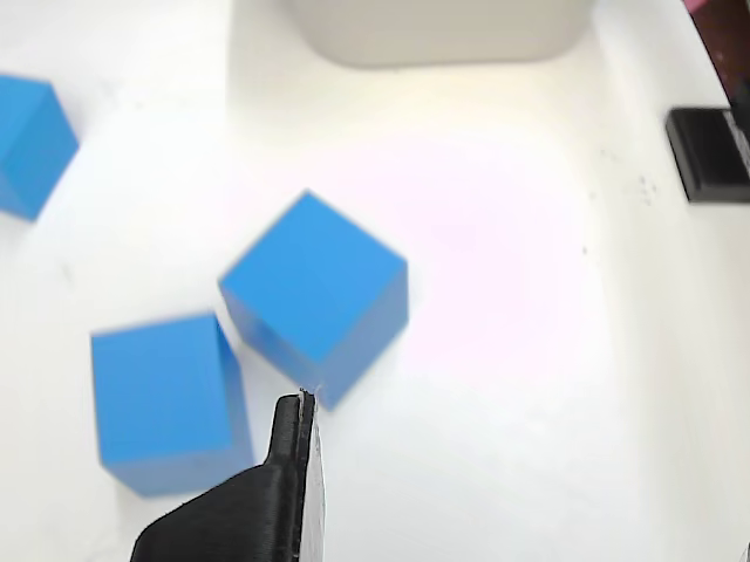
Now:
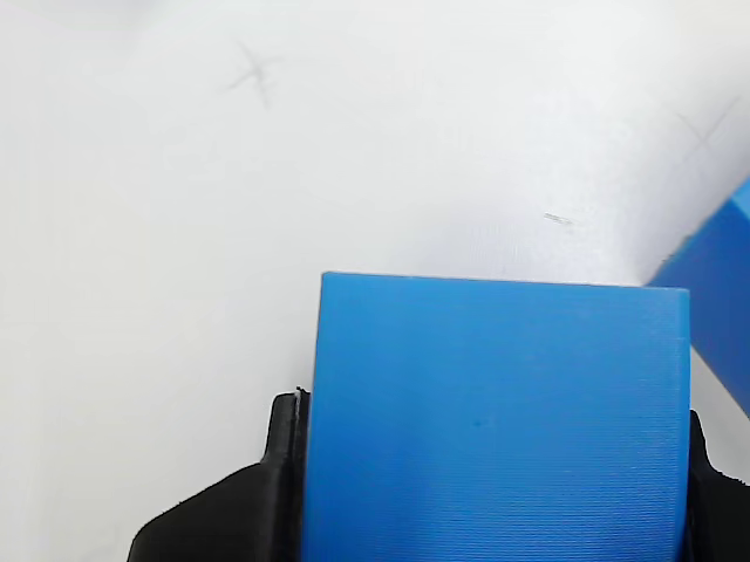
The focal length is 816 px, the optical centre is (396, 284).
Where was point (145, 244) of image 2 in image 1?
[36, 345]
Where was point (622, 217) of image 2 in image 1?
[219, 303]
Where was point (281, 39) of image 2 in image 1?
[81, 252]
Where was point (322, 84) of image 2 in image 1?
[98, 270]
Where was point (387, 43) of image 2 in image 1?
[122, 247]
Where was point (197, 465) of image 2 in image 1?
[61, 426]
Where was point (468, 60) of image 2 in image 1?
[155, 249]
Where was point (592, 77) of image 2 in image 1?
[208, 245]
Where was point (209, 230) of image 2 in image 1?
[59, 336]
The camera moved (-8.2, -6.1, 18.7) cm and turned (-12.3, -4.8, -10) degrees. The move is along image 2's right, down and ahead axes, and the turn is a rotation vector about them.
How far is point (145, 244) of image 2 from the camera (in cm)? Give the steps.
Match in image 1: (36, 345)
Lens distortion: too large to triangulate
Depth ≈ 14.4 cm
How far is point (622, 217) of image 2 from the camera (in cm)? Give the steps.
Match in image 1: (219, 303)
Lens distortion: too large to triangulate
Depth ≈ 14.3 cm
